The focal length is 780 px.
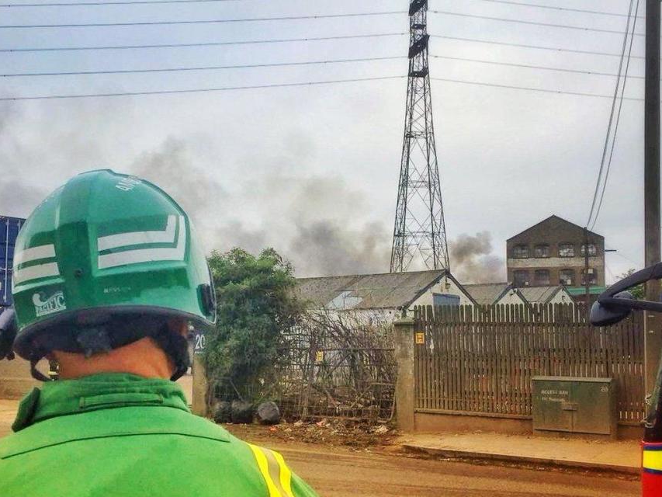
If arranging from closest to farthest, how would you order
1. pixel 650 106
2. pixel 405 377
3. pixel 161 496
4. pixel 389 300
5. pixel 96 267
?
pixel 161 496
pixel 96 267
pixel 650 106
pixel 405 377
pixel 389 300

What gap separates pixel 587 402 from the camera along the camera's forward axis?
37.4 feet

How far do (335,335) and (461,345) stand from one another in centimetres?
239

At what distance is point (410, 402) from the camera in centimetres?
1293

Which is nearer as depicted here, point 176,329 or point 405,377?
point 176,329

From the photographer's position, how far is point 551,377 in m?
11.9

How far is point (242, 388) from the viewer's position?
14.7 m

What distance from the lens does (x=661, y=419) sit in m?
3.64

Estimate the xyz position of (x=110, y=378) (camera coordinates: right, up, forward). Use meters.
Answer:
(-0.36, -0.21, 1.28)

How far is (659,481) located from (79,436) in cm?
314

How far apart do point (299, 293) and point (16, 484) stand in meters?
14.2

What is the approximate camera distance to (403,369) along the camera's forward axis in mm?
13122

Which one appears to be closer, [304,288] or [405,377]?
[405,377]

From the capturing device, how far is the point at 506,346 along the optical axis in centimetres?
1245

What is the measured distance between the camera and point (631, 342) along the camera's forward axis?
11512mm

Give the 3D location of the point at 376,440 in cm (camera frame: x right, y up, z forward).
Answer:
(72, -302, 1231)

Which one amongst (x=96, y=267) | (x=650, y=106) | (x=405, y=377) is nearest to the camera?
(x=96, y=267)

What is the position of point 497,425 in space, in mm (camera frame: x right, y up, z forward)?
(2615, -2780, 12314)

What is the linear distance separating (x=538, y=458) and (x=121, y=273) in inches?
384

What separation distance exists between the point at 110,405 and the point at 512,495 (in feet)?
25.2

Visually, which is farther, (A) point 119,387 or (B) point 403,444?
(B) point 403,444

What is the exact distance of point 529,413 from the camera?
475 inches

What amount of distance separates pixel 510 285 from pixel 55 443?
161ft
